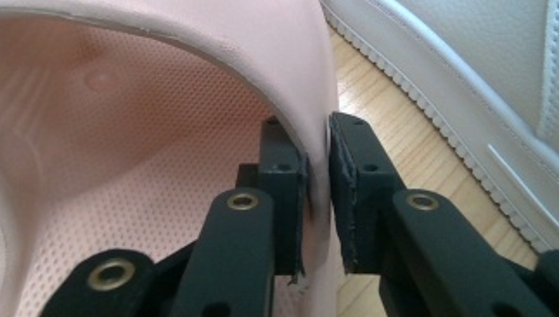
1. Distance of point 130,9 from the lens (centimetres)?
7.3
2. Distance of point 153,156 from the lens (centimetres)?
14.0
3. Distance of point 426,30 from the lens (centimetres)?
13.1
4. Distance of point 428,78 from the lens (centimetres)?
14.1
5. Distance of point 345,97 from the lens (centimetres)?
15.8
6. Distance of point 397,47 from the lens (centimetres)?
14.7
